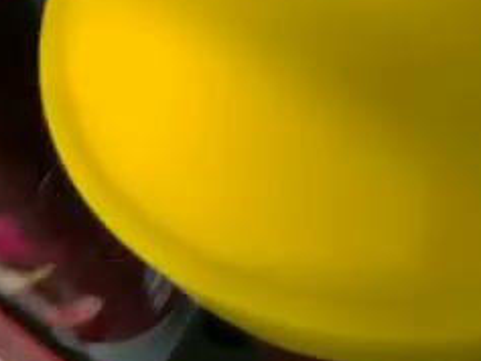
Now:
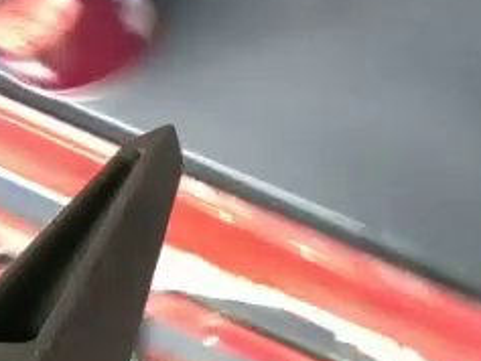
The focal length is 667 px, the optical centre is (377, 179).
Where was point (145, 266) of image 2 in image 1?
on the gripper
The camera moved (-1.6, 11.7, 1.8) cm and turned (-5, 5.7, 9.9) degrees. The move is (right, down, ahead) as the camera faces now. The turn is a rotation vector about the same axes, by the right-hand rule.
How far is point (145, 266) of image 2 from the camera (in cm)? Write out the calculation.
In image 1: it moves with the camera, so can't triangulate
Depth by eye ~ 10.8 cm
